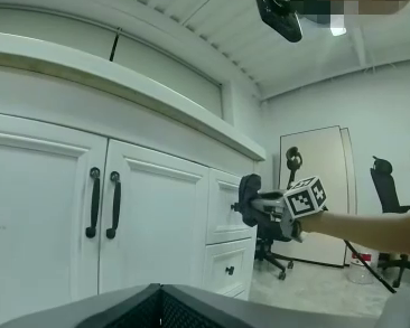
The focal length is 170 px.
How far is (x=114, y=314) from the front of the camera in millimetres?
50

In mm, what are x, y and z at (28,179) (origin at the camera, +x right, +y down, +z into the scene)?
(-252, 8, 163)

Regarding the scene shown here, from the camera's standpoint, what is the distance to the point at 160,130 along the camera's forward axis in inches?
14.73

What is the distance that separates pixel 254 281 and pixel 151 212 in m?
1.19

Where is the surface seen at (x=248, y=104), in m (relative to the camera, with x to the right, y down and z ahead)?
(0.738, -1.000, 2.961)

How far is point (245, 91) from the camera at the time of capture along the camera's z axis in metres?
3.00

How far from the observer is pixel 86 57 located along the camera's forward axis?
0.24 metres

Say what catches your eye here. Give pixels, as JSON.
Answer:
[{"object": "plain white wall", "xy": [334, 100]}]

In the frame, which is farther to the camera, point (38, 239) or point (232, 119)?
point (232, 119)

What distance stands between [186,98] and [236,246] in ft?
1.58

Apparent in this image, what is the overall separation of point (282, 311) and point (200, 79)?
2.74m

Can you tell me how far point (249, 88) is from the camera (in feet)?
9.97

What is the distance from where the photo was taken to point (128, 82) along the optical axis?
293 mm

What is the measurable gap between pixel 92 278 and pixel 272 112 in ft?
11.50

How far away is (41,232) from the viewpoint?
0.16 meters

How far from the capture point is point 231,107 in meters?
2.62

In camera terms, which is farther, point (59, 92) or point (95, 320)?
point (59, 92)

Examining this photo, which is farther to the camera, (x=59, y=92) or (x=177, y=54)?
(x=177, y=54)
